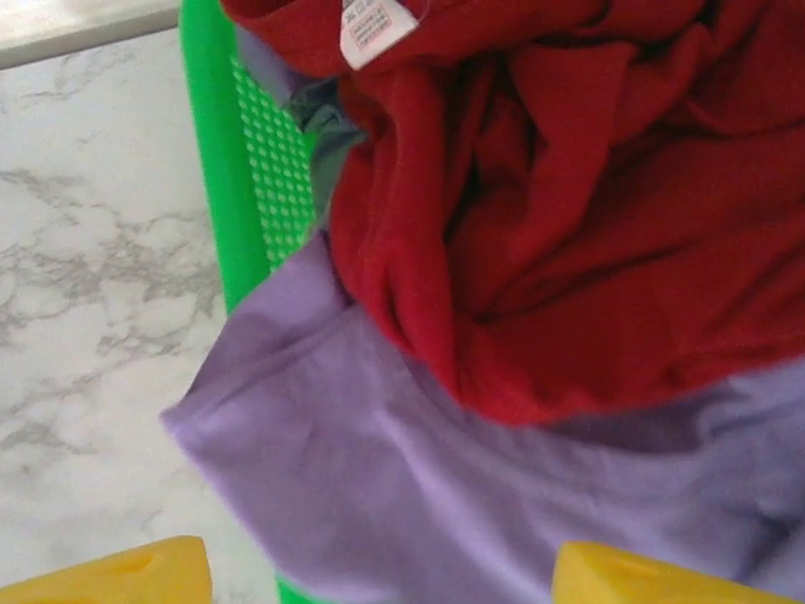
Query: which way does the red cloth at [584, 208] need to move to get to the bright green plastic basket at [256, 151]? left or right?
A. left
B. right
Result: A
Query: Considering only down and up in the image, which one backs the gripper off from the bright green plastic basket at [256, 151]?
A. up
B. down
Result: B
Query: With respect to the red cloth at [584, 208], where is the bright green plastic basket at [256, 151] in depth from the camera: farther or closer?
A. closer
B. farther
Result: B
